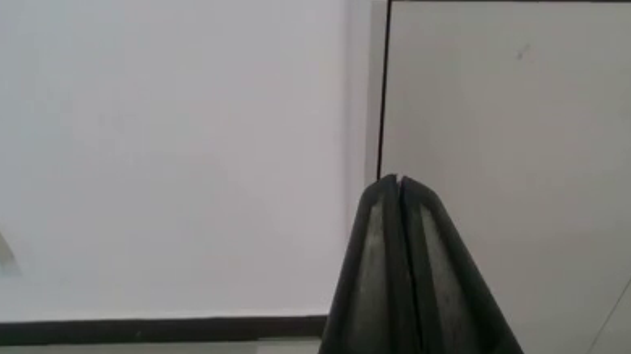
Q: what is distance of the surface at (599, 236) to the camera
Tell me briefly.
A: Around 15.0 inches.
Q: Between the surface at (47, 89) and the surface at (165, 60), what's the distance? Tell me briefly.
A: Roughly 5.3 inches.
Q: How far into the scene is the surface at (146, 99), counting from the camera? Tell me briefly.
A: Looks like 23.4 inches.
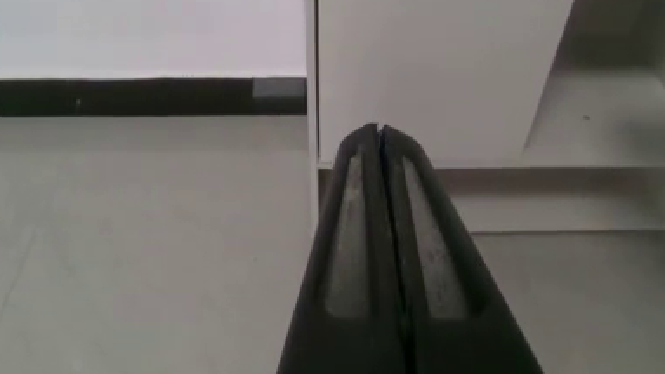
Q: what is distance of the surface at (568, 275) to the camera
Tell me briefly.
A: Around 26.2 inches.
Q: Between the surface at (478, 129) and the surface at (99, 247), what's the distance? Tell me briefly.
A: Roughly 17.8 inches.
Q: How far into the scene is the surface at (269, 26), counting from the camera? Tell me briefly.
A: Looks like 28.9 inches.
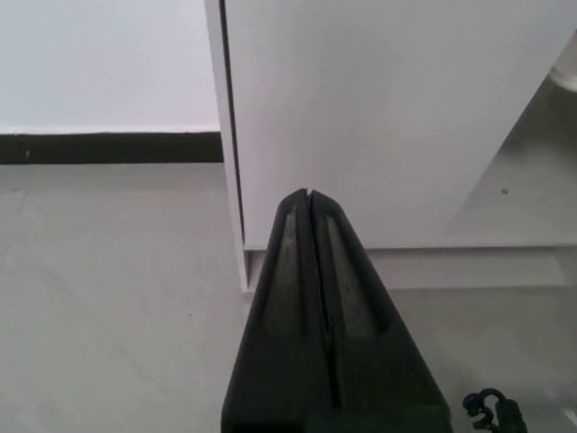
Q: what is distance of the surface at (224, 337) to the camera
Tell me briefly.
A: Around 20.8 inches.
Q: Between the surface at (224, 337) and the surface at (177, 416), what's the distance? Tell me briefly.
A: Roughly 4.1 inches.
Q: How far into the scene is the surface at (518, 265), counting from the camera? Tell me briefly.
A: Looks like 23.6 inches.
